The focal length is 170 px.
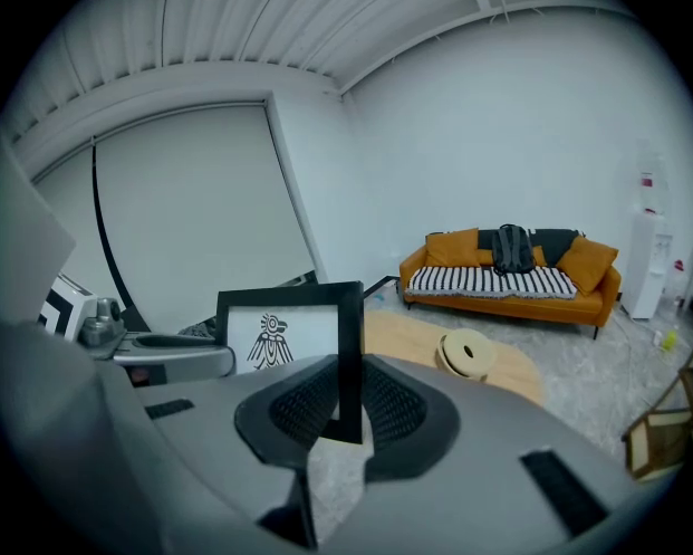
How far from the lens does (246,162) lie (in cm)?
126.7

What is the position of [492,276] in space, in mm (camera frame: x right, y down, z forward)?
(1118, -6, 1041)

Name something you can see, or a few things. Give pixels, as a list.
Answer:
- orange sofa (525, 307)

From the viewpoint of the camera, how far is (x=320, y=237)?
167.3cm

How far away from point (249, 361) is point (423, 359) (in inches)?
26.42

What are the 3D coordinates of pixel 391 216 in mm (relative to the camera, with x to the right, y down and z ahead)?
(565, -779, 2013)

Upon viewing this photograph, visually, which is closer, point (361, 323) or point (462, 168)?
point (361, 323)

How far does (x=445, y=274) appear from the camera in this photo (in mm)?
1325

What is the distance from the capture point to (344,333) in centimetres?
11.2

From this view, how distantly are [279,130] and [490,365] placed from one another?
7.398 ft

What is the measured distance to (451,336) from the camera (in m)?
0.55

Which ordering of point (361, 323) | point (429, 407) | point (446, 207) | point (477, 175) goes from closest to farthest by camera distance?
1. point (429, 407)
2. point (361, 323)
3. point (477, 175)
4. point (446, 207)

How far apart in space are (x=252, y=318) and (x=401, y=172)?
6.845ft

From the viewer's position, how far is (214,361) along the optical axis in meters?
0.11

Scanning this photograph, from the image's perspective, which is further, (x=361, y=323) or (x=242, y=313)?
(x=242, y=313)

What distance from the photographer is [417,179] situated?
1.57 meters

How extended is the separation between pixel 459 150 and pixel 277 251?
6.530 ft

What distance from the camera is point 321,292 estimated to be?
0.12 meters
